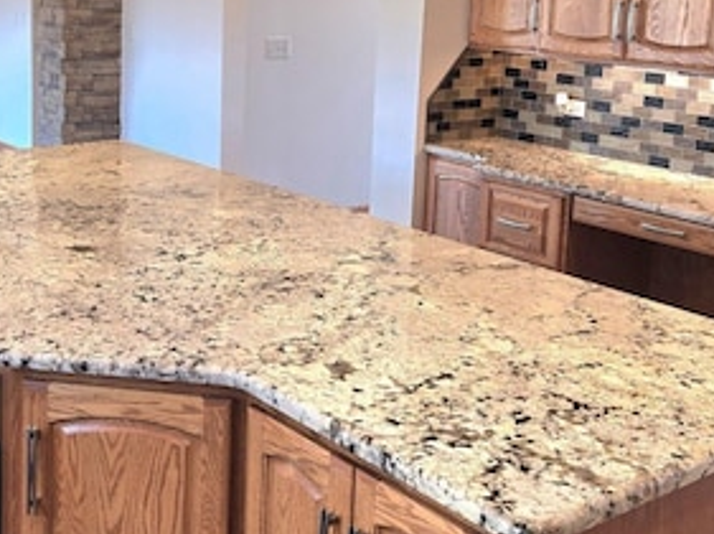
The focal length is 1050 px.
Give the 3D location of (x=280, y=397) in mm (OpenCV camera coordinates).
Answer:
(-120, 198, 1638)

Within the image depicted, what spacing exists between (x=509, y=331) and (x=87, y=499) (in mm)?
813

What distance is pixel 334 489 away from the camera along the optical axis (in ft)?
5.21

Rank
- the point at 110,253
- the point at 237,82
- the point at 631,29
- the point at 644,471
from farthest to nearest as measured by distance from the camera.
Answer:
1. the point at 237,82
2. the point at 631,29
3. the point at 110,253
4. the point at 644,471

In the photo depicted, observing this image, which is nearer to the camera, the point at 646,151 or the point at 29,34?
the point at 646,151

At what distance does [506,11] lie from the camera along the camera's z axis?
4279mm

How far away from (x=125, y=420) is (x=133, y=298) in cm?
32

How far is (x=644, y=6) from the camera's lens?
381 cm

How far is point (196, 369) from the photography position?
1.73 metres

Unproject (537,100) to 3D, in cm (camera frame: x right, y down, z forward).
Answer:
(78, -73, 464)

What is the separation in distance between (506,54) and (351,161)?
1809 mm

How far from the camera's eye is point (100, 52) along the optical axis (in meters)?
6.18

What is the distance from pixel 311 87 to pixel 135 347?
4.36 m

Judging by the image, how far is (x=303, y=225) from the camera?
8.84ft

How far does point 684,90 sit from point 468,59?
2.96ft

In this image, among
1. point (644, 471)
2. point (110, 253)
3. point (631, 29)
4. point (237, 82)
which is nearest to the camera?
point (644, 471)

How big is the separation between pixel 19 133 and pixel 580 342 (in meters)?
6.19

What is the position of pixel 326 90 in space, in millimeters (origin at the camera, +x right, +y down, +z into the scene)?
(-180, -1033, 6059)

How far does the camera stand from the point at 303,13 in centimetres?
583

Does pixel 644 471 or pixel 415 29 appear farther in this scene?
pixel 415 29

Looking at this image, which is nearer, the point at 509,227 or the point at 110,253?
the point at 110,253

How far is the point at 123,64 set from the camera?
6.28 metres

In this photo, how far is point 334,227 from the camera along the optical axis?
2.68 metres
